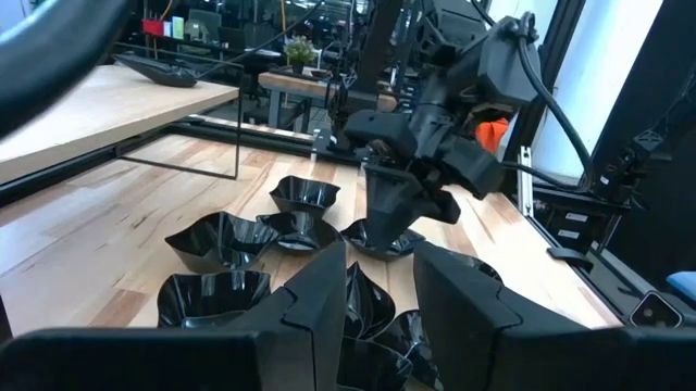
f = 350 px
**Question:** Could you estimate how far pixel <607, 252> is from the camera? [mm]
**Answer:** 2445 millimetres

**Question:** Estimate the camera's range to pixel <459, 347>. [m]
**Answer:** 0.074 metres

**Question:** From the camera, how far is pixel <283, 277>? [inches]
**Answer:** 14.4 inches

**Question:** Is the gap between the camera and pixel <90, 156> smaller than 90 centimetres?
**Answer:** Yes

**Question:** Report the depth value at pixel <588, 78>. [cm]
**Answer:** 318.7 centimetres

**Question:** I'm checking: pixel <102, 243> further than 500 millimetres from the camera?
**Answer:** No

